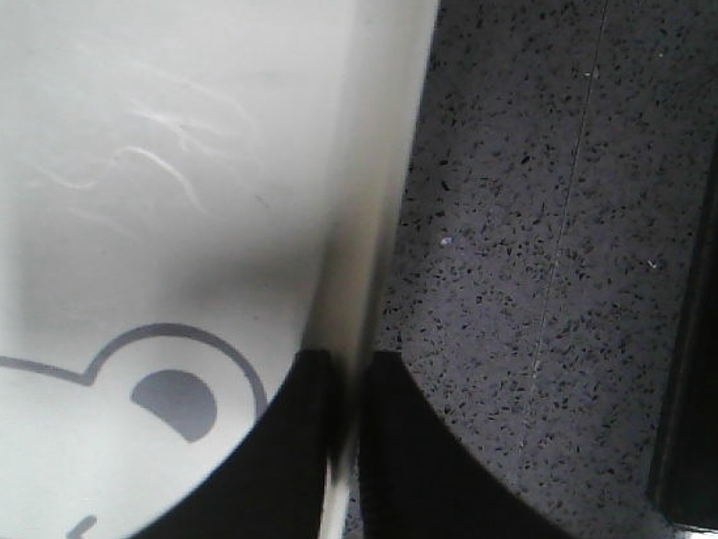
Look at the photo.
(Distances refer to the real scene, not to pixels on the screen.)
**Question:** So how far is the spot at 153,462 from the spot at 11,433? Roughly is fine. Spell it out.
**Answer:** Three centimetres

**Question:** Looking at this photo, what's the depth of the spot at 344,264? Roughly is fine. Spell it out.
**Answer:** Fourteen centimetres

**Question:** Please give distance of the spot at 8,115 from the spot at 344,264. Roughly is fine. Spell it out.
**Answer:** Seven centimetres

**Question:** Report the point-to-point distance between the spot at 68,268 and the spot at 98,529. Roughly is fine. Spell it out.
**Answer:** Six centimetres

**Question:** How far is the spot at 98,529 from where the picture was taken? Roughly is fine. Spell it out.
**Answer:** Fifteen centimetres

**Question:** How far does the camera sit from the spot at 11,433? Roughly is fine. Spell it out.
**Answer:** Fourteen centimetres

